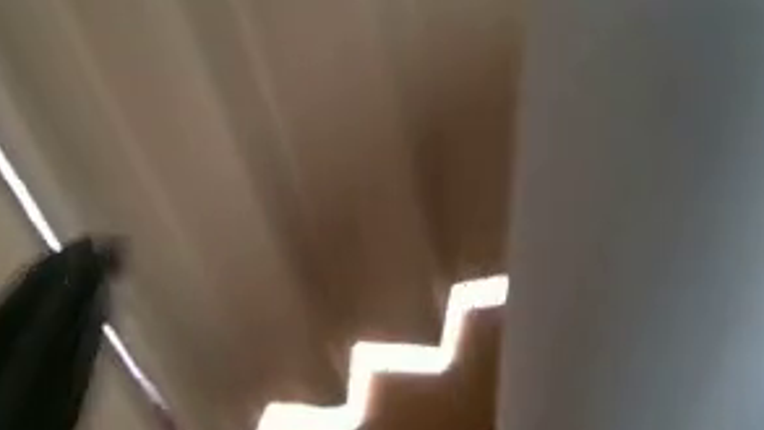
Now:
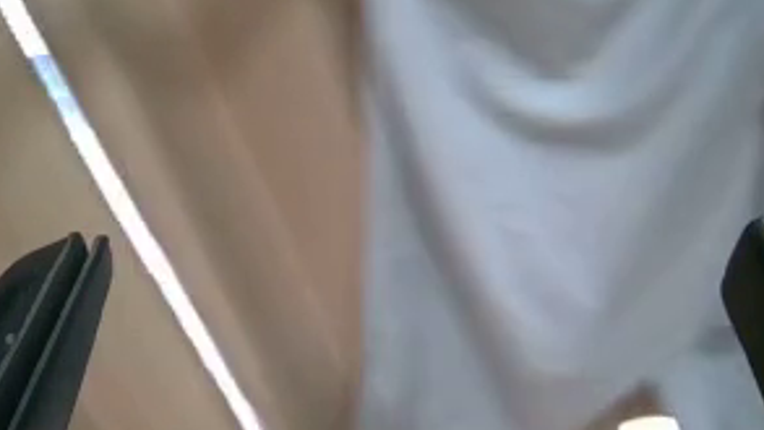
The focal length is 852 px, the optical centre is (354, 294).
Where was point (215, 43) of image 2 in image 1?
out of view
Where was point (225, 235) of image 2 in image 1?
[37, 78]
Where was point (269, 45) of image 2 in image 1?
out of view
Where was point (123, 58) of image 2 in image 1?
out of view
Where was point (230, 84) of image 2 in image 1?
out of view
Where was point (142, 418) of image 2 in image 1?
out of view
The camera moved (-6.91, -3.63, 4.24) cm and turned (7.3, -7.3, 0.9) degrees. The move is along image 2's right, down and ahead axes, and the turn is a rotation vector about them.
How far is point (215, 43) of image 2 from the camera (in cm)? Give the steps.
Match in image 1: out of view, so can't triangulate
Depth by eye ≈ 65.9 cm
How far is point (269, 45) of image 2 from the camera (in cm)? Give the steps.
Match in image 1: out of view, so can't triangulate
Depth by eye ≈ 67.3 cm
